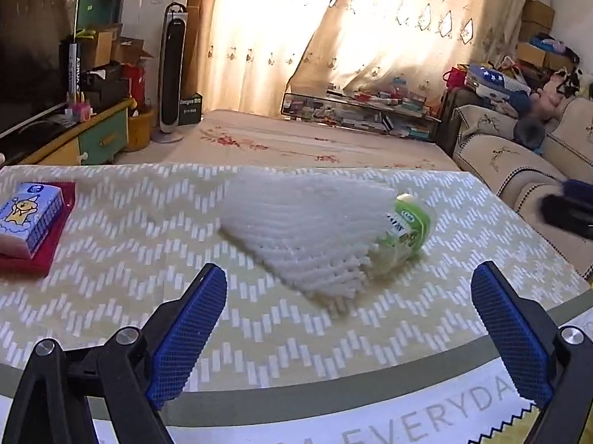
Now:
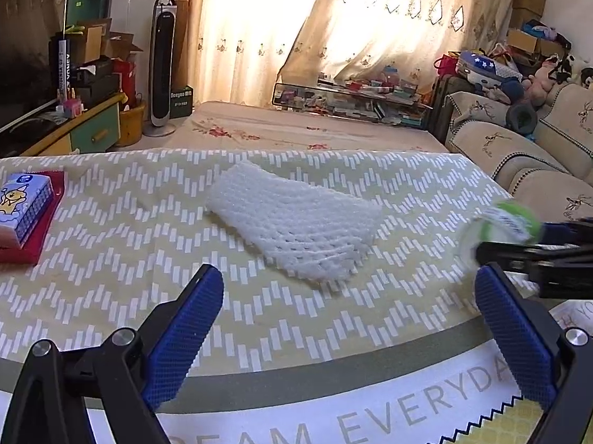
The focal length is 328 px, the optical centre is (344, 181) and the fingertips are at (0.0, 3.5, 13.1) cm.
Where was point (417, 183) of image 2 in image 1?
[425, 202]
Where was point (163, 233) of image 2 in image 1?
[174, 249]
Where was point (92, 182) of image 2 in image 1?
[103, 195]
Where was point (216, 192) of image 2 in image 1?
[226, 207]
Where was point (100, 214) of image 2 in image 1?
[110, 227]
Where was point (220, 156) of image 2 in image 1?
[231, 173]
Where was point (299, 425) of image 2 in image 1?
[305, 440]
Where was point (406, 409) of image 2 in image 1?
[408, 426]
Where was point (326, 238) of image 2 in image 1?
[334, 255]
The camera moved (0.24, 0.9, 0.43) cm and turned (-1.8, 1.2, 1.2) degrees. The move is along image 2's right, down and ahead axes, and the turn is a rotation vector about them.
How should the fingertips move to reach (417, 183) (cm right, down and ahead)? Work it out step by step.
In image 1: (425, 202)
Lens distortion: small
Without the rotation = (425, 202) rotated by (1.8, -1.2, -1.2) degrees = (418, 190)
Disparity in y = 190 - 183 = 7 px, too small to triangulate
Estimated depth ≈ 38.3 cm
Right of the camera ≈ 8.7 cm
Down from the camera ≈ 0.2 cm
Offset = (right, down, depth) - fingertips = (8.7, 0.2, 38.3) - (0.0, 3.5, 13.1) = (8.7, -3.3, 25.2) cm
Between the fingers? no
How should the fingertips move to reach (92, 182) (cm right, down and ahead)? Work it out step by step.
In image 1: (103, 195)
Lens distortion: too large to triangulate
Estimated depth ≈ 23.9 cm
Right of the camera ≈ -23.6 cm
Down from the camera ≈ 0.1 cm
Offset = (right, down, depth) - fingertips = (-23.6, 0.1, 23.9) - (0.0, 3.5, 13.1) = (-23.6, -3.4, 10.8) cm
Between the fingers? no
